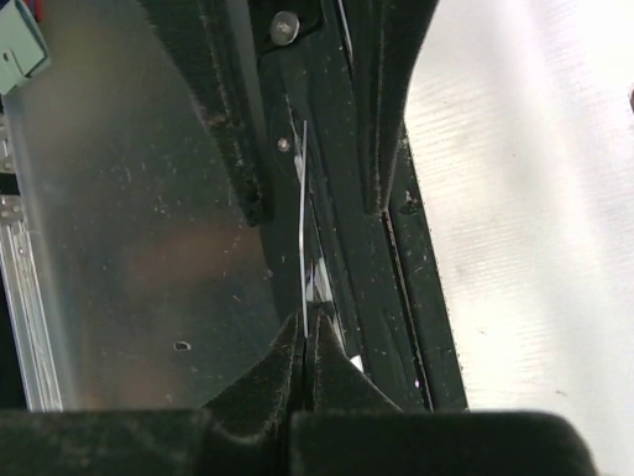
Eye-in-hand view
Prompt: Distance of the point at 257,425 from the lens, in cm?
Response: About 6.8 centimeters from the camera.

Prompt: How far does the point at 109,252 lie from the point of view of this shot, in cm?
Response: Roughly 58.2 centimeters.

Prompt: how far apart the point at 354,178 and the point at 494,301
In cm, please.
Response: I get 15.1 centimeters.

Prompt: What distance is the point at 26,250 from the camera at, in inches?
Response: I'd say 26.5 inches.

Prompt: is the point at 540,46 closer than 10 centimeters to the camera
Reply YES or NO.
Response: NO

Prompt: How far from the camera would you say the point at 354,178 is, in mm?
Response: The point at 354,178 sits about 411 millimeters away.

